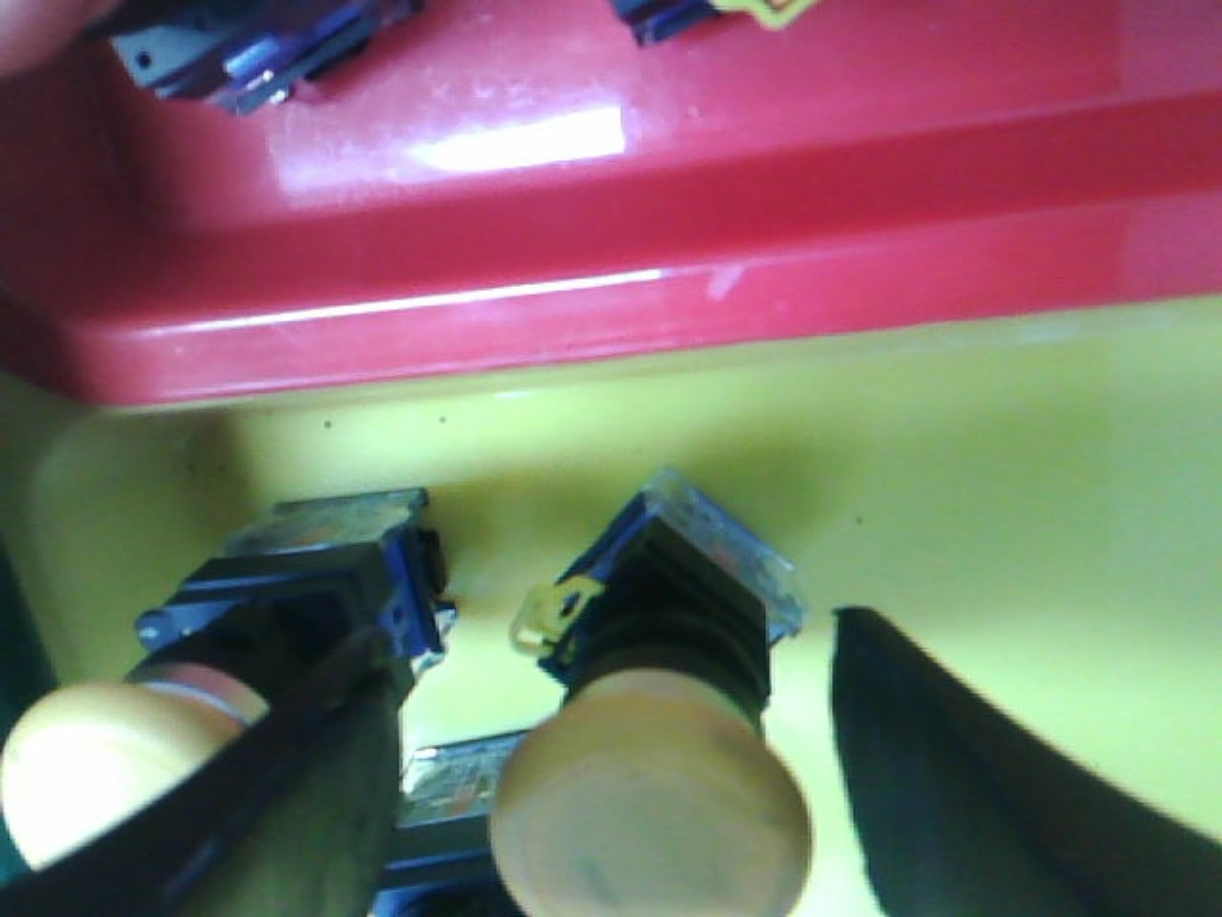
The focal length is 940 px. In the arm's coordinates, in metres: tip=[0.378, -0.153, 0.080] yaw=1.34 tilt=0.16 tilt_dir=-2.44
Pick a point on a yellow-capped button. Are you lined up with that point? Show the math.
Yellow-capped button: at (653, 774)
Going straight down, the gripper lands at: (628, 694)
Offset right in the image ~ 0.005 m
Offset up in the image ~ -0.002 m
Image right, in the arm's axes = (cos(yaw), sin(yaw)) = (cos(1.34), sin(1.34)) = (0.229, 0.973)
Image up, in the arm's axes = (-sin(yaw), cos(yaw)) = (-0.973, 0.229)
Move = offset right * image right + offset up * image up = 0.005 * (0.229, 0.973) + (-0.002) * (-0.973, 0.229) = (0.003, 0.004) m
Goal = tip + move = (0.378, -0.153) + (0.003, 0.004) = (0.381, -0.149) m
Length of the move = sqrt(0.003**2 + 0.004**2) = 0.005 m
Lined up (within 0.02 m)? 0.005 < 0.02, so yes
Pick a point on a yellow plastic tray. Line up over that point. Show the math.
Yellow plastic tray: at (993, 497)
Going straight down, the gripper lands at: (628, 694)
Offset right in the image ~ 0.058 m
Offset up in the image ~ 0.005 m
Image right, in the arm's axes = (cos(yaw), sin(yaw)) = (cos(1.34), sin(1.34)) = (0.229, 0.973)
Image up, in the arm's axes = (-sin(yaw), cos(yaw)) = (-0.973, 0.229)
Move = offset right * image right + offset up * image up = 0.058 * (0.229, 0.973) + 0.005 * (-0.973, 0.229) = (0.008, 0.058) m
Goal = tip + move = (0.378, -0.153) + (0.008, 0.058) = (0.386, -0.095) m
Length of the move = sqrt(0.008**2 + 0.058**2) = 0.059 m
Lined up before moving (within 0.02 m)? 0.059 >= 0.02, so no
